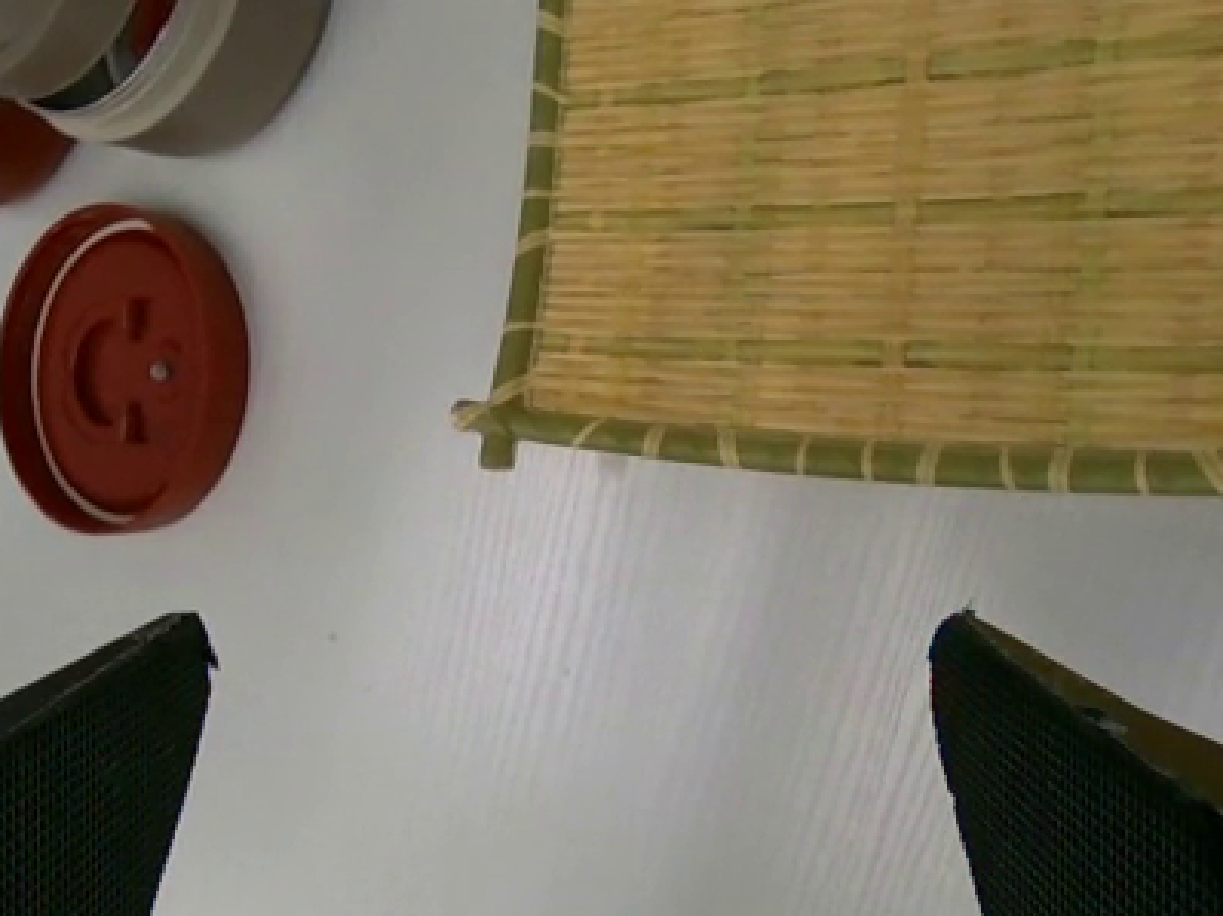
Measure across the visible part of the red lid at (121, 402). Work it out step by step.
True size ≈ 11.5 cm
Edges: (121, 206), (121, 531)
Size in pixels = 531 − 206 = 325 px
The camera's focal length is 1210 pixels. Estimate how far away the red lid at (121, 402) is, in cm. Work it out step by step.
Distance from the camera = focal length × true size ÷ size in pixels = 1210 × 11.5 ÷ 325 = 42.8 cm
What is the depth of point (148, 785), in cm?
13.1
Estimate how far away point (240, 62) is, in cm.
37.3
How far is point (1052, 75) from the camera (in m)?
0.268
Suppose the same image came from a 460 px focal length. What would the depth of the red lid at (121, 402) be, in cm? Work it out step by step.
Distance from the camera = focal length × true size ÷ size in pixels = 460 × 11.5 ÷ 325 = 16.3 cm
